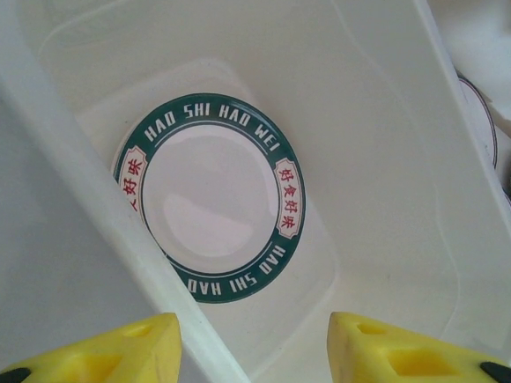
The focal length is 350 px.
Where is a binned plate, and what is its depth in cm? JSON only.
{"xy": [207, 170], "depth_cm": 30.5}
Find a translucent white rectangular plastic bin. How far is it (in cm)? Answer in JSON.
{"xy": [409, 245], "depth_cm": 30.4}
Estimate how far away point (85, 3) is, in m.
0.28
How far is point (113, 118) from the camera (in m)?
0.28
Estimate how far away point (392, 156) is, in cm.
27.7
